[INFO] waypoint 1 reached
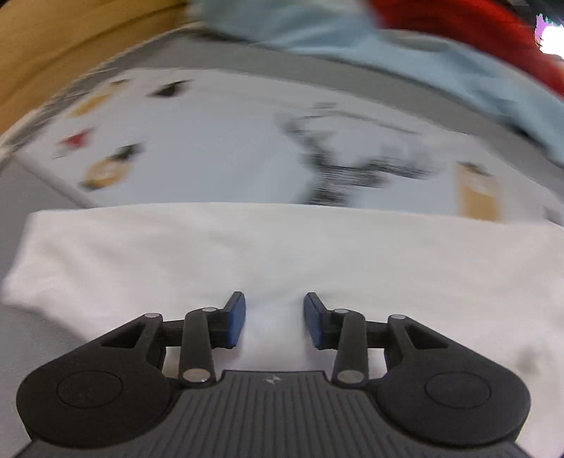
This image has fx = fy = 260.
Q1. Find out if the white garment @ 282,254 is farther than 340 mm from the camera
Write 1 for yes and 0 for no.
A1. 0

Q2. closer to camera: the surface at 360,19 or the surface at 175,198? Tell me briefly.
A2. The surface at 175,198.

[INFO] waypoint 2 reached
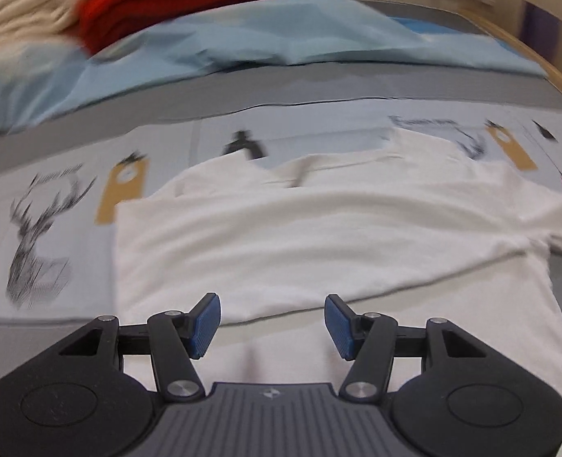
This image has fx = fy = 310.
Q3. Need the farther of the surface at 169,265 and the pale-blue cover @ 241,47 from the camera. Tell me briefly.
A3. That would be the pale-blue cover @ 241,47.

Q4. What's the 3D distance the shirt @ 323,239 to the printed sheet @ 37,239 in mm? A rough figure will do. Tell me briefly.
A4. It's about 381 mm.

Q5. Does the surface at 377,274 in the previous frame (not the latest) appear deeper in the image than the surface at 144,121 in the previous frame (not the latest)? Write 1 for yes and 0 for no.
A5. 0

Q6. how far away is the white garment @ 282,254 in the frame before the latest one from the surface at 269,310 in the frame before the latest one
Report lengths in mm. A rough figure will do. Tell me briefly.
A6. Best guess: 41 mm.

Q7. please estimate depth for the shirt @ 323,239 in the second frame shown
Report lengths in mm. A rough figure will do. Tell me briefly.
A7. 314 mm or so.

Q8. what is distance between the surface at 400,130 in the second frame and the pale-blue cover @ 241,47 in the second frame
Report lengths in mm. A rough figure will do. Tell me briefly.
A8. Roughly 354 mm.

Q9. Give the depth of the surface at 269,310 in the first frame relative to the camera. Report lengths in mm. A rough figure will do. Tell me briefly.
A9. 155 mm.

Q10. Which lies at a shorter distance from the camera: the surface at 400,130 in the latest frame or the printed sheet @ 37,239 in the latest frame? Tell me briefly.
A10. The printed sheet @ 37,239 in the latest frame is closest.

